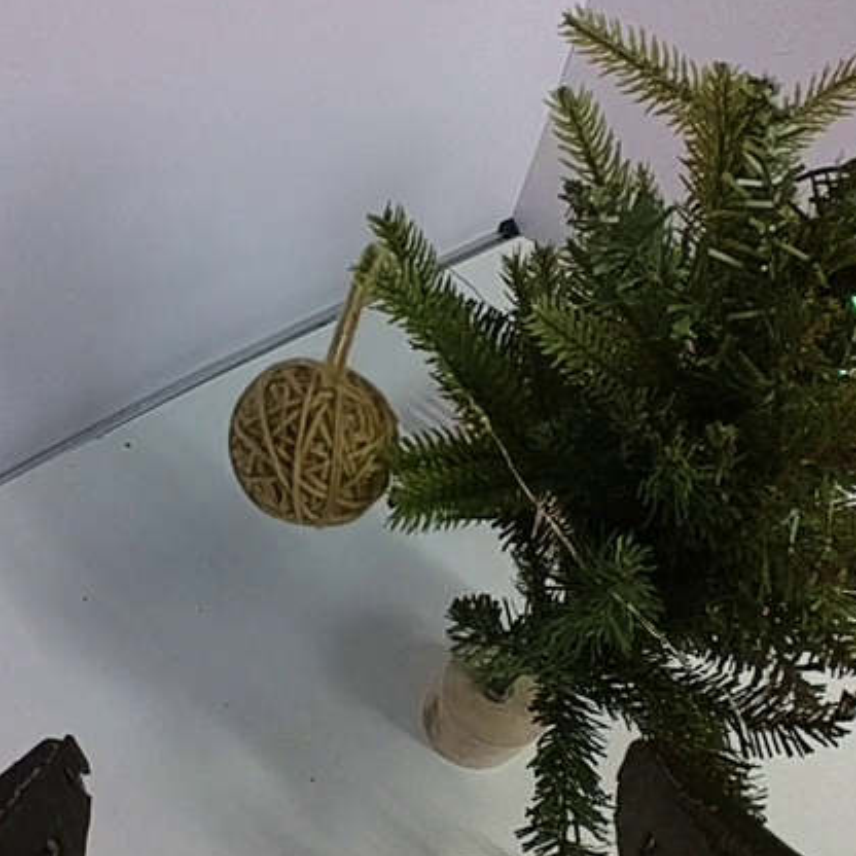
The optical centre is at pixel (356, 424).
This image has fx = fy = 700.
- In mm, what are the coordinates of the wicker ball in a camera-aligned frame (x right, y down, z forward) whose origin is the gripper's fingertip point?
= [-12, -52, 115]
- What are the camera-frame x, y, z coordinates of the tree, in mm? The axes are x right, y down, z forward.
= [93, -6, 183]
